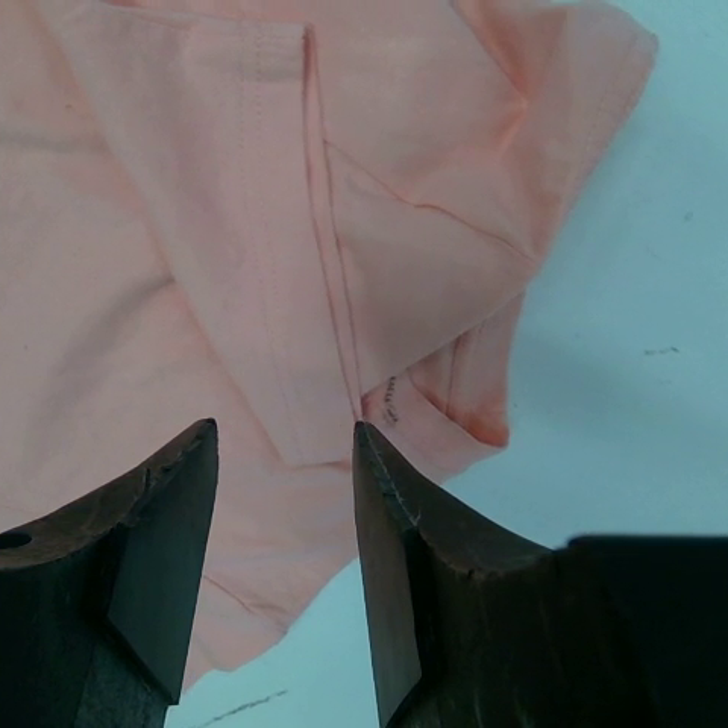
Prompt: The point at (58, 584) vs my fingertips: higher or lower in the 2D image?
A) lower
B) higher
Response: A

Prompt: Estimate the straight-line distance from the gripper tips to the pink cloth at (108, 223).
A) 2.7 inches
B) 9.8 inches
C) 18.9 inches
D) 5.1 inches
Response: D

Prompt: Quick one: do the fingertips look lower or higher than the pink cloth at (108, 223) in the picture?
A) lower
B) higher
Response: A

